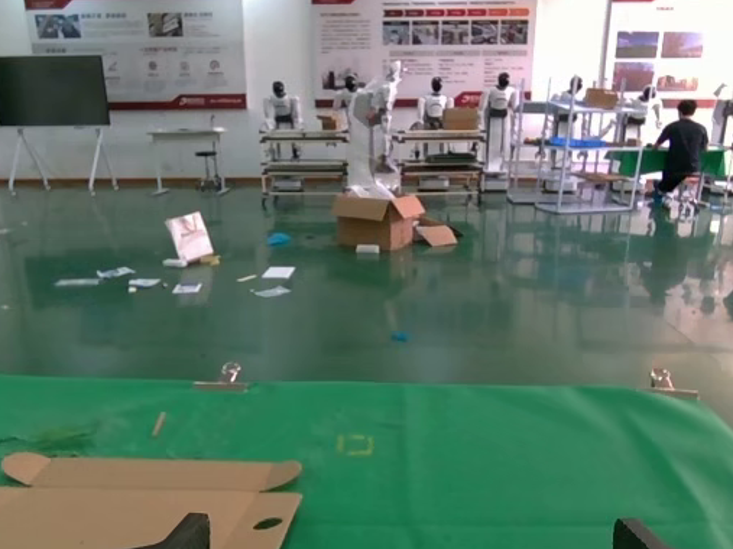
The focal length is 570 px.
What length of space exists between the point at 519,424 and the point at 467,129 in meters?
6.31

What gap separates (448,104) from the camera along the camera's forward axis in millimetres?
6745

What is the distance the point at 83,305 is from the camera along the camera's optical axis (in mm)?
3588

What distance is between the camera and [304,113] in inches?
271.36

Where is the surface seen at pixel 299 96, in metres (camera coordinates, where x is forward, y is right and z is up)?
(6.837, -0.794, 2.134)

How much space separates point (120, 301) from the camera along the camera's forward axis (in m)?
3.66

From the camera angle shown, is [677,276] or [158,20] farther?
[158,20]

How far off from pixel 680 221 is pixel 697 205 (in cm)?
89.0

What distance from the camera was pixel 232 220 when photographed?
5696mm

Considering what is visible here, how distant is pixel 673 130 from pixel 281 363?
4856 millimetres

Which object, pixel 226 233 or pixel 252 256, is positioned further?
pixel 226 233

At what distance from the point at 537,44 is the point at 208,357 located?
549.5cm

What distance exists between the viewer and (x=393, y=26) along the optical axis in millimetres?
6541

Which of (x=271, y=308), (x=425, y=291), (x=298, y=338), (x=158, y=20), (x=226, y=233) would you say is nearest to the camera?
(x=298, y=338)

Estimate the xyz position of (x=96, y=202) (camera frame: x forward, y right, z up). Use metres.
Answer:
(6.382, -3.022, 0.799)

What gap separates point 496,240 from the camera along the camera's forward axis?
204.23 inches

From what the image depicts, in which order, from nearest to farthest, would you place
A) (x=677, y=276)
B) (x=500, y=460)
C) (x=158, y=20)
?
(x=500, y=460) < (x=677, y=276) < (x=158, y=20)

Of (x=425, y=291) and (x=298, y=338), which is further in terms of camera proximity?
(x=425, y=291)

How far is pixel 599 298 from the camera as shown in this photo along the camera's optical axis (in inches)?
149.74

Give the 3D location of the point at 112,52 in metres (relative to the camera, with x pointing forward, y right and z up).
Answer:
(6.636, -2.950, 2.573)

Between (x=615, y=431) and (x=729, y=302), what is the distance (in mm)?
3810

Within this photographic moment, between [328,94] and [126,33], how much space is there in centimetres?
240.8

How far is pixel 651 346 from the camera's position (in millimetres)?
3119
